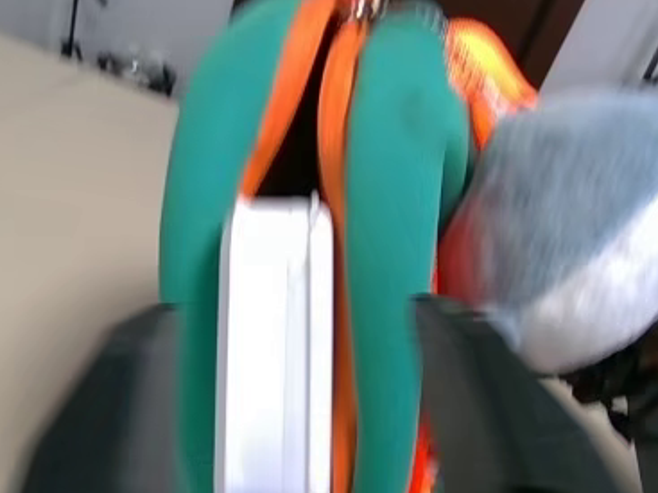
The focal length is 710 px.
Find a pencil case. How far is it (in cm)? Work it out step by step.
Pixel: (389, 259)
Endpoints: (161, 251), (433, 268)
Size in pixels = √((433 − 161)² + (268 − 251)²) = 273 px
Real size ≈ 7.5 cm
Distance = focal length × real size ÷ size in pixels = 710 × 7.5 ÷ 273 = 19.5 cm
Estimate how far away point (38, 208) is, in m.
0.55
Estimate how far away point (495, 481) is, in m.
0.08
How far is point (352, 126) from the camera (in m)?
0.19
